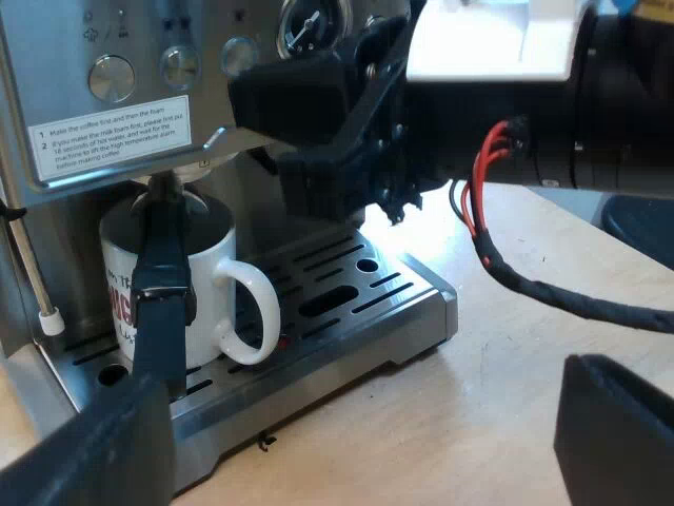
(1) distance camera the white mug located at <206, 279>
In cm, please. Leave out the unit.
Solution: 38.6
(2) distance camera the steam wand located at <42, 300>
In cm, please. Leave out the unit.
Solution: 39.3
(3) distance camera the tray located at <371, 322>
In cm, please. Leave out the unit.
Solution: 48.2
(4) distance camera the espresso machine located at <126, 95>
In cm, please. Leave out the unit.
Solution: 26.6
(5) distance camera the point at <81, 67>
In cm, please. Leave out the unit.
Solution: 24.8
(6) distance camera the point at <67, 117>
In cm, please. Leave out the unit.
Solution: 25.5
